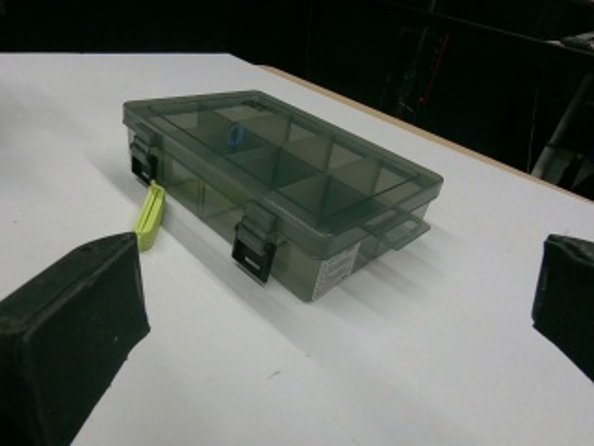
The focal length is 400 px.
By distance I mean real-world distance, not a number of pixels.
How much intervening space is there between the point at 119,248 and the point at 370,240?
178mm

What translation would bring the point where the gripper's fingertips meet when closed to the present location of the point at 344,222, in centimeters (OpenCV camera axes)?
(1.4, -0.7, 9.5)

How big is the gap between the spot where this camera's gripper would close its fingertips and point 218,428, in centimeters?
9.4

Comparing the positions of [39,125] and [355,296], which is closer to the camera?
[355,296]

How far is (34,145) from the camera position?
1.027 ft

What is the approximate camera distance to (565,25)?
1.415 m

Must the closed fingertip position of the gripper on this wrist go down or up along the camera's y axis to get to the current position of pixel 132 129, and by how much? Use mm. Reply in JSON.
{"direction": "up", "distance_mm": 73}

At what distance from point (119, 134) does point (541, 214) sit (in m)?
0.385

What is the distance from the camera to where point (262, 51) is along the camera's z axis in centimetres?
149.3

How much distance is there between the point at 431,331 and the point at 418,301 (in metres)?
0.022

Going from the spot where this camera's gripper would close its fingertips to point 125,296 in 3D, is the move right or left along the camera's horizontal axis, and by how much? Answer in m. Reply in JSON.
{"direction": "left", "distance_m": 0.044}

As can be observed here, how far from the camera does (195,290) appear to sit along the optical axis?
0.213 m

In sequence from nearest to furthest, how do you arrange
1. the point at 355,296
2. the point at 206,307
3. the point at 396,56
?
the point at 206,307 → the point at 355,296 → the point at 396,56

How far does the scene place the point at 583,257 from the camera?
0.076 meters

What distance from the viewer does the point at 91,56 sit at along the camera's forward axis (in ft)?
1.757

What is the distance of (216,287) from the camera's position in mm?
219

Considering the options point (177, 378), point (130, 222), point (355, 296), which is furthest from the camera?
point (130, 222)

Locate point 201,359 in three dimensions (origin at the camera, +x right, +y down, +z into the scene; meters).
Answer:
(-0.042, 0.060, 0.179)

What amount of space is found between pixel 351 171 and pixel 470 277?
106 millimetres

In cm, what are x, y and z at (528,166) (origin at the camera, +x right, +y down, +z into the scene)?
(104.0, -25.5, 178.9)

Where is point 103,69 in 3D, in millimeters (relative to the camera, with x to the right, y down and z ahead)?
(-238, -188, 497)

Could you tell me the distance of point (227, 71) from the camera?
58.7 cm

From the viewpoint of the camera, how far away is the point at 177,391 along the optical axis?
165mm

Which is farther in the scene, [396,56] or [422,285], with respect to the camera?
[396,56]

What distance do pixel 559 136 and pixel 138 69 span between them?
5.014 ft

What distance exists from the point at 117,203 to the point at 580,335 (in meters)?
0.260

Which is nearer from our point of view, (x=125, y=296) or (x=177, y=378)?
(x=125, y=296)
